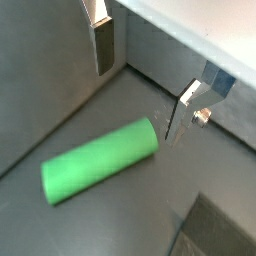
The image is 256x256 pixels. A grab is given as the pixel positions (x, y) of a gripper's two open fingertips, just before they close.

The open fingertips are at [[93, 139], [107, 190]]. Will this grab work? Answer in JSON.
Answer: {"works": true}

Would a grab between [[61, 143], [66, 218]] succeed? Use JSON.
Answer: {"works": false, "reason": "off_balance"}

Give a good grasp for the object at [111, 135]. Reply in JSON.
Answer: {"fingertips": [[93, 132], [108, 200]]}

